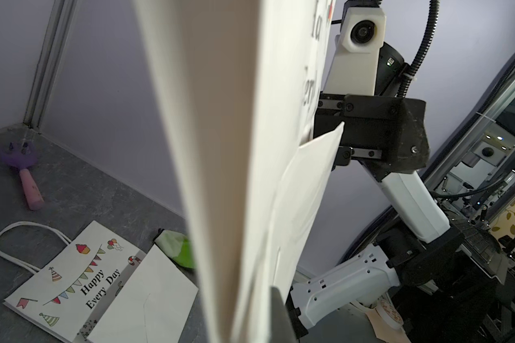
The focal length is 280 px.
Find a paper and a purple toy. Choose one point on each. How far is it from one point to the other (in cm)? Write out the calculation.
Paper: at (137, 332), depth ≈ 46.9 cm
Purple toy: at (23, 159), depth ≈ 61.9 cm
Difference in the image plane ≈ 42.0 cm
Depth difference = 61.9 − 46.9 = 15.0 cm
Total distance = √(difference in the image plane² + depth difference²) = √(42.0² + 15.0²) = 44.6 cm
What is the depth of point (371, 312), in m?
0.883
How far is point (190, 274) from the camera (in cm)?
64.1
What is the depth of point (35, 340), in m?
0.404
